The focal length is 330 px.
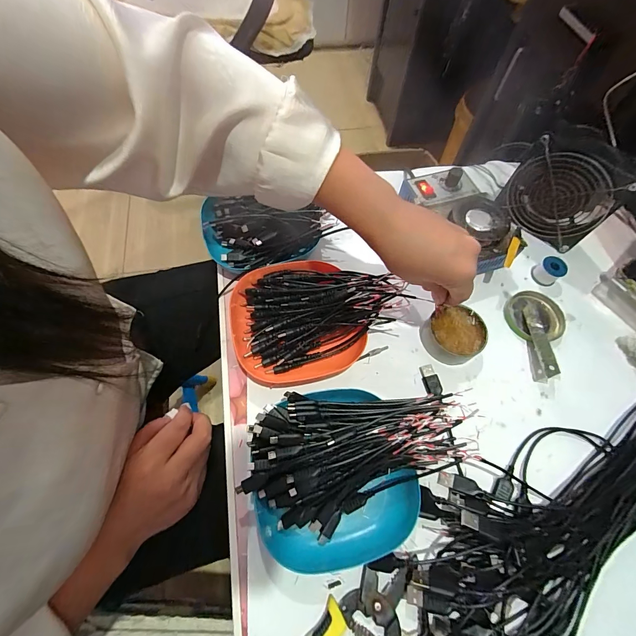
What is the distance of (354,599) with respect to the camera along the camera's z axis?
0.27 m

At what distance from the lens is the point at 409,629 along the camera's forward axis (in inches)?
10.41

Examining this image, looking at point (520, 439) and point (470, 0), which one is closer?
point (520, 439)

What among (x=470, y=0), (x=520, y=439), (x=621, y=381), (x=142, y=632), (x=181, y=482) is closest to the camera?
(x=181, y=482)

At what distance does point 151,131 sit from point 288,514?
0.33 metres

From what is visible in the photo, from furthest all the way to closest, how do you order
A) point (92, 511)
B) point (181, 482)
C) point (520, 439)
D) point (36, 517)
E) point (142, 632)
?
point (142, 632) → point (520, 439) → point (181, 482) → point (92, 511) → point (36, 517)

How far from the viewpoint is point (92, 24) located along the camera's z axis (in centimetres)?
20.2

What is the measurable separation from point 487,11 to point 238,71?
0.87 metres

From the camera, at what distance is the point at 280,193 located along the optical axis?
0.929ft

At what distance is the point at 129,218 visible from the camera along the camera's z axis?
1052 millimetres

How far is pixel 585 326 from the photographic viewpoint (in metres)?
0.40

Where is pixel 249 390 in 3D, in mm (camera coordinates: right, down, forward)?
(-72, 76, 345)

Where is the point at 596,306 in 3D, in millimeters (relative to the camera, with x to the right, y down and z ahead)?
(354, -14, 420)

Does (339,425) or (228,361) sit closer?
(339,425)

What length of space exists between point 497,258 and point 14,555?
1.614ft

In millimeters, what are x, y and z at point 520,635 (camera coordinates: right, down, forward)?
(161, 252, 262)

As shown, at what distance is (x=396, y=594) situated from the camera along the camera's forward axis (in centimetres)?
27.7

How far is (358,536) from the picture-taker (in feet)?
0.92

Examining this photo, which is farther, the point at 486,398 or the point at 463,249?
the point at 486,398

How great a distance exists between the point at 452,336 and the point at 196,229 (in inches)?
38.29

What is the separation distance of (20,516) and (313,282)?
11.43 inches

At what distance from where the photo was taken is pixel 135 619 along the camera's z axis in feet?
1.44

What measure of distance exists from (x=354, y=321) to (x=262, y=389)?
121 mm
